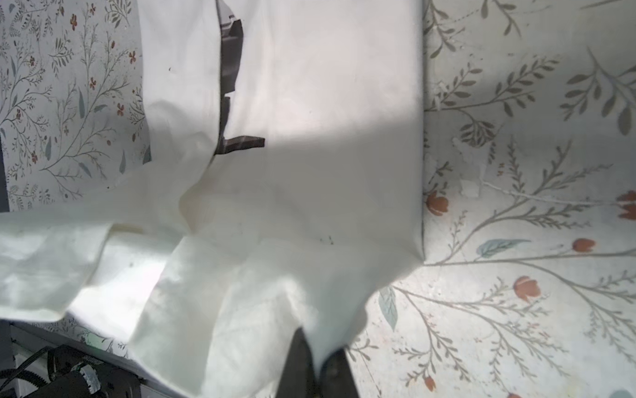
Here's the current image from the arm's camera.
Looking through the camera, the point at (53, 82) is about 15.5 inches away.
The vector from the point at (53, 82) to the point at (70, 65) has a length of 2.1 inches.
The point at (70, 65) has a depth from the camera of 14.4 inches.
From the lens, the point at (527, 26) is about 5.6 inches away.
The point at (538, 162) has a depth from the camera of 5.9 inches.
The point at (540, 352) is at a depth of 6.4 inches.
